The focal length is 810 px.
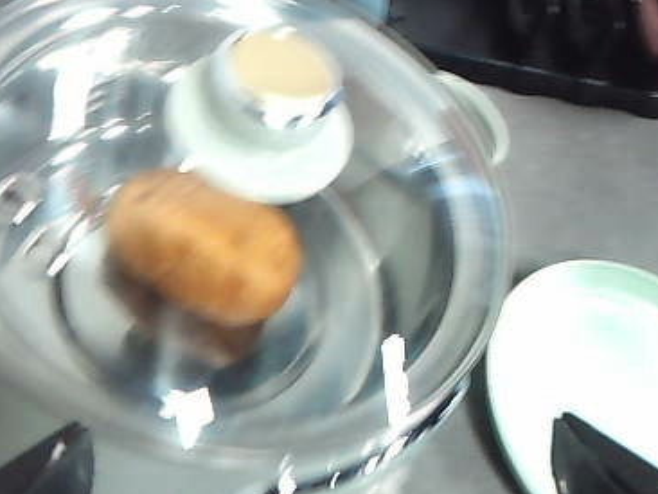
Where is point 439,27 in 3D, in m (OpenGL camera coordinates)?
(0.088, 0.174, -0.647)

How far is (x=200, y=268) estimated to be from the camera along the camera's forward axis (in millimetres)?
359

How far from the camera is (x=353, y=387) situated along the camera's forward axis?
404mm

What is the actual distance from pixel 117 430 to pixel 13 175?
13.1cm

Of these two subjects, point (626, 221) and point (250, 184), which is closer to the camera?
point (250, 184)

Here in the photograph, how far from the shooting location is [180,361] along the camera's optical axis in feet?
1.329

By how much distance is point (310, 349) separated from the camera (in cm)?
42.6

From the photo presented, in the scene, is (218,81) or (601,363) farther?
(601,363)

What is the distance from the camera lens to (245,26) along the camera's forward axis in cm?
40.2

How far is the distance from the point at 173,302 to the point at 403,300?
0.116 m

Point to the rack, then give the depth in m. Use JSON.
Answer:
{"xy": [491, 2], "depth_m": 0.684}

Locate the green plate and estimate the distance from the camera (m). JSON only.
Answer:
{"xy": [635, 396], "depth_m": 0.518}

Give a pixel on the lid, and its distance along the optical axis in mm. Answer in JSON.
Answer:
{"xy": [97, 137], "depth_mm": 389}

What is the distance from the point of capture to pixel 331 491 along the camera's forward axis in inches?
11.87

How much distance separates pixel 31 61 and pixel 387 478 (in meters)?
0.226

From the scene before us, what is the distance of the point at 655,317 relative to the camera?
55.0cm

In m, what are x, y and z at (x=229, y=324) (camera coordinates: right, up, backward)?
(-0.047, -0.036, -0.382)

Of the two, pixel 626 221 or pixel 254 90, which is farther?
pixel 626 221

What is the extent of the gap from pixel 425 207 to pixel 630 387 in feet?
0.705

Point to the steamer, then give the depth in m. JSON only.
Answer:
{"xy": [187, 264], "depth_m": 0.359}

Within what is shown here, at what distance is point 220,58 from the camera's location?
286 mm
